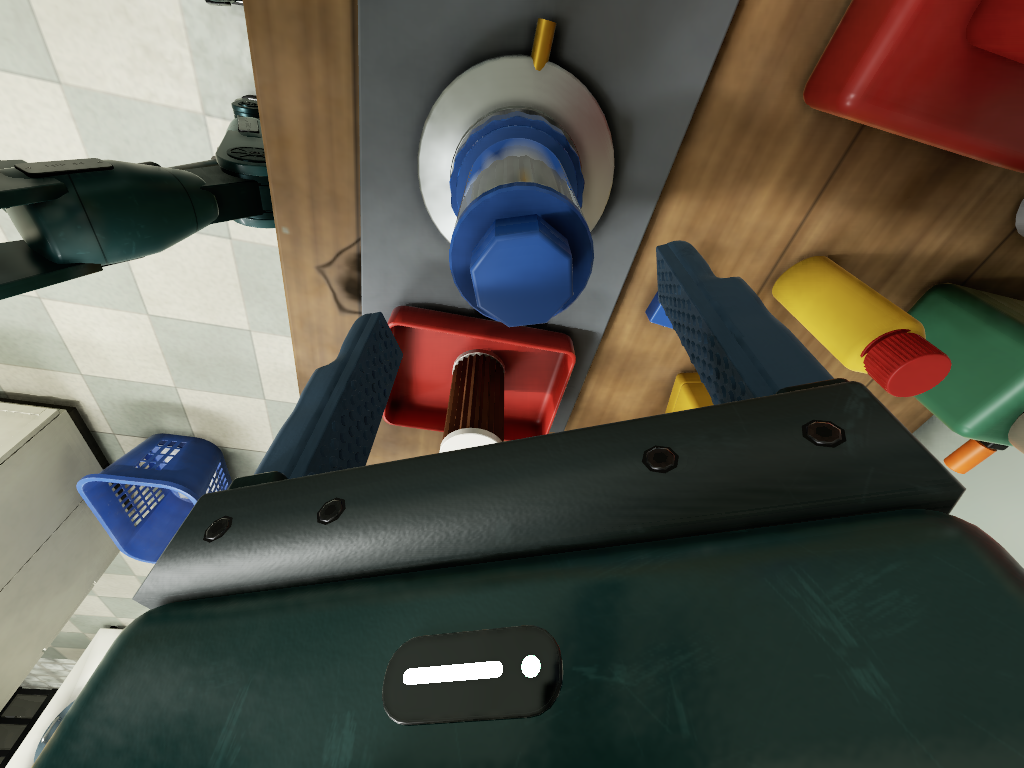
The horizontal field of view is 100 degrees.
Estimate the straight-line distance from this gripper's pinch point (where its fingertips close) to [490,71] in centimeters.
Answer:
16.6

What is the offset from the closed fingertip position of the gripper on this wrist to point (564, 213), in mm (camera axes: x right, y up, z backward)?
(17, 35, -8)

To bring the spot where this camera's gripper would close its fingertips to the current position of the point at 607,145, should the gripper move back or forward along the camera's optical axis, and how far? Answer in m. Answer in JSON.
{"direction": "forward", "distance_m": 0.107}

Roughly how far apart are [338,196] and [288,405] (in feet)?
4.92

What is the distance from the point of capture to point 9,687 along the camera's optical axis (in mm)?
1467

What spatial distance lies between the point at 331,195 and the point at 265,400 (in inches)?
59.84

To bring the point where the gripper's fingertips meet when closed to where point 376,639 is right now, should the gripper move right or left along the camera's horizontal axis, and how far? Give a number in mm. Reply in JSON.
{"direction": "left", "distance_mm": 18}

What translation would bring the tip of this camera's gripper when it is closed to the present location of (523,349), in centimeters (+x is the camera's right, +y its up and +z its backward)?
(0.8, 0.2, -21.5)

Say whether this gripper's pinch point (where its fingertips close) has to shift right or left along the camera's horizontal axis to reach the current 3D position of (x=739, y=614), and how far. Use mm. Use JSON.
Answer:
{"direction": "right", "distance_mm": 20}

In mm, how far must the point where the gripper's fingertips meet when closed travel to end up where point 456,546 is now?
106

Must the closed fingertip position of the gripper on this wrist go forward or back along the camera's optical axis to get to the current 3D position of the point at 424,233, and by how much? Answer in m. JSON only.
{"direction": "forward", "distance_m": 0.155}

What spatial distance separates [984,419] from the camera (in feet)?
0.97

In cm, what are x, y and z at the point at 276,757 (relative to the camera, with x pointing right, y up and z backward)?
(-2.4, -3.7, -4.3)

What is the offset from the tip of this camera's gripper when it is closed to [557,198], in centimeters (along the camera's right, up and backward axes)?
(1.4, 4.0, -0.5)

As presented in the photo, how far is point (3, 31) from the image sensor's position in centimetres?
91.5

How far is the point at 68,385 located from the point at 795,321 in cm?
217.0

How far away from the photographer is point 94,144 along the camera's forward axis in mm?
1051

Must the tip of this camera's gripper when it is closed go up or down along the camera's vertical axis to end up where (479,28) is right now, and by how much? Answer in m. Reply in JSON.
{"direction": "up", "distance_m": 0.167}

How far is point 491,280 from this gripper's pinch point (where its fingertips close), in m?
0.01

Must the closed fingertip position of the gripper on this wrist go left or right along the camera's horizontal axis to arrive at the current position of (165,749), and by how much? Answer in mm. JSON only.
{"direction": "left", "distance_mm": 39}
